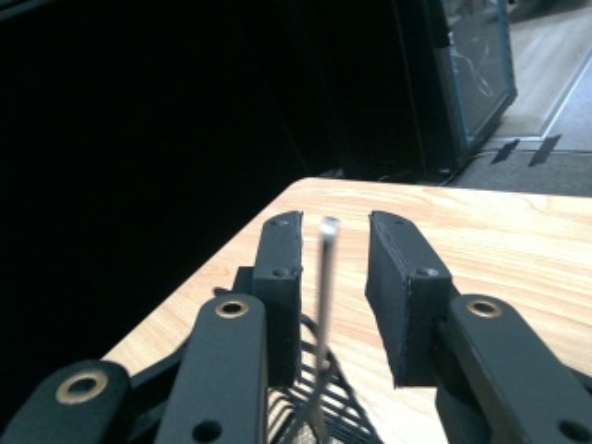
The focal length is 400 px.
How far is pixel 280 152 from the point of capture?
4.653 ft

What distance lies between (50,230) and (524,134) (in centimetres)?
169.1

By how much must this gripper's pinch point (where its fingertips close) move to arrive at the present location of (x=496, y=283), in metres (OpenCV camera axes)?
(0.146, 0.042, 0.198)

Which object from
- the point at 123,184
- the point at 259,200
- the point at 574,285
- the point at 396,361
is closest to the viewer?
the point at 396,361

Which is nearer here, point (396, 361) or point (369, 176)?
point (396, 361)

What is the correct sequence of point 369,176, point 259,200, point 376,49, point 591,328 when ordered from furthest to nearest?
point 369,176 → point 259,200 → point 376,49 → point 591,328

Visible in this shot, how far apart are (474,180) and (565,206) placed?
1.237 meters

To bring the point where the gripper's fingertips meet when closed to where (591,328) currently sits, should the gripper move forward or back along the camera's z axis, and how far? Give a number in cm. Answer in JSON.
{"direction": "forward", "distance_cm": 14.2}

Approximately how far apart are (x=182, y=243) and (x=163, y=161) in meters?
0.245

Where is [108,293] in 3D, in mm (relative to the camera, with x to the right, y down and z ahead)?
(-501, 190, 1078)

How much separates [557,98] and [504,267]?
71.00 inches

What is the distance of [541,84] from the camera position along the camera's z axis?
6.220 feet

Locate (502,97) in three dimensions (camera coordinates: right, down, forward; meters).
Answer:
(0.885, -0.537, 1.702)

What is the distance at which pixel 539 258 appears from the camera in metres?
0.313

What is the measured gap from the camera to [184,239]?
3.968ft

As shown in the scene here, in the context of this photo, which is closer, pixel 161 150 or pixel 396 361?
pixel 396 361

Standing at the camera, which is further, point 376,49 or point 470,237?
point 376,49

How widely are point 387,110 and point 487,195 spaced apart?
100.2 centimetres

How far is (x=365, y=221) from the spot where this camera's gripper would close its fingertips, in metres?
0.343

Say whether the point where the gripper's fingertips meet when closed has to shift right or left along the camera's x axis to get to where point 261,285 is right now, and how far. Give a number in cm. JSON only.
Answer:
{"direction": "left", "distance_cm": 1.7}

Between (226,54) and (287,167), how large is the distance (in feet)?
1.401

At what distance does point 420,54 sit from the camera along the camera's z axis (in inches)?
48.55

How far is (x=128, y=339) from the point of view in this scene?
0.447m

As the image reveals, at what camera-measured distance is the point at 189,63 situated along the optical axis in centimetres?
114.5

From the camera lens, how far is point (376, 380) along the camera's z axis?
0.942 ft

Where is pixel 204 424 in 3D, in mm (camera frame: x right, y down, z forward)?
(-11, 24, 48)

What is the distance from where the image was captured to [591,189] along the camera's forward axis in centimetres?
122.2
